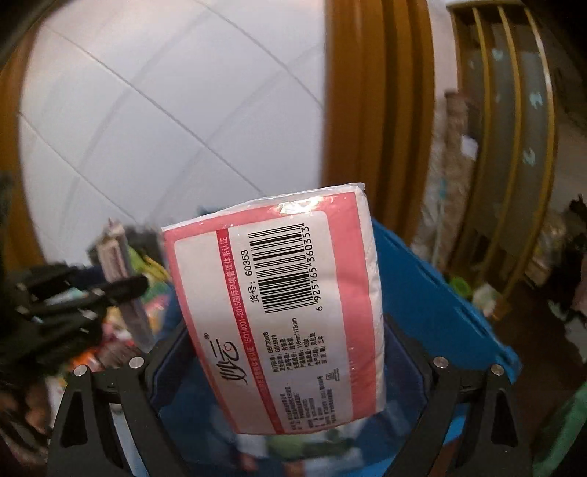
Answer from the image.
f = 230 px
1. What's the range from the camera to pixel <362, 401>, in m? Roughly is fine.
Around 0.09 m
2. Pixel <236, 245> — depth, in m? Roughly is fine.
Around 0.08 m
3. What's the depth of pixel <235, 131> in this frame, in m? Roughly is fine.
Around 0.71 m
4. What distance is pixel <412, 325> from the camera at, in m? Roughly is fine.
Around 0.36 m
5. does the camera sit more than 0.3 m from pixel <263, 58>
Yes
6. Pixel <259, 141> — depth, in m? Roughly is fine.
Around 0.75 m
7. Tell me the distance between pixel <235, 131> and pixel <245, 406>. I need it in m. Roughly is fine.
Around 0.81 m
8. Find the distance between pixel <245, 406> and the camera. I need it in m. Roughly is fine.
Around 0.09 m
